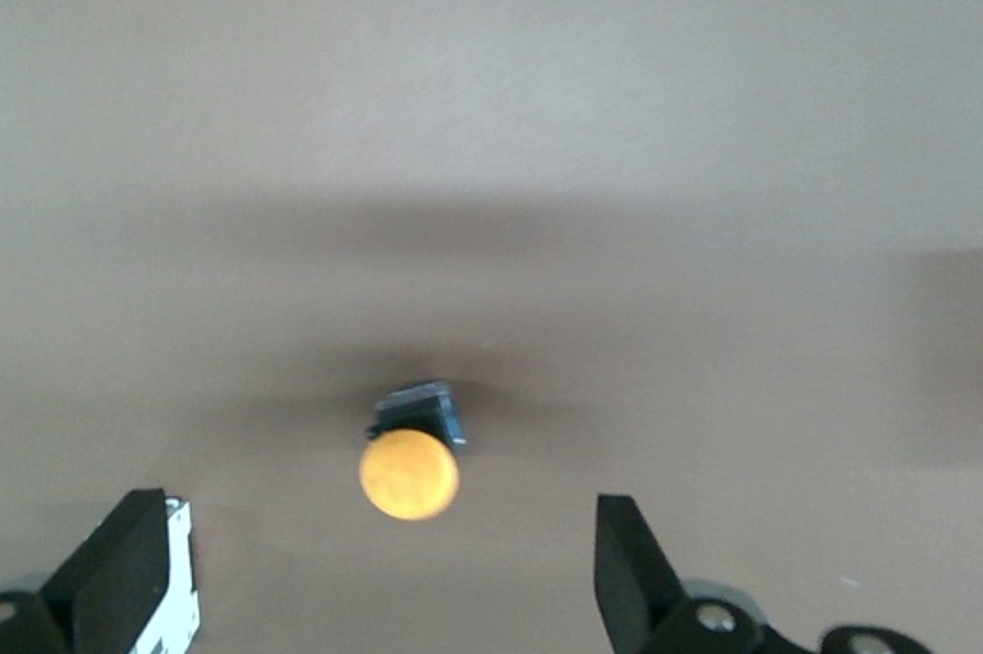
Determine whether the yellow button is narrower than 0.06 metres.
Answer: yep
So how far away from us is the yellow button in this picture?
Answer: Maybe 0.299 metres.
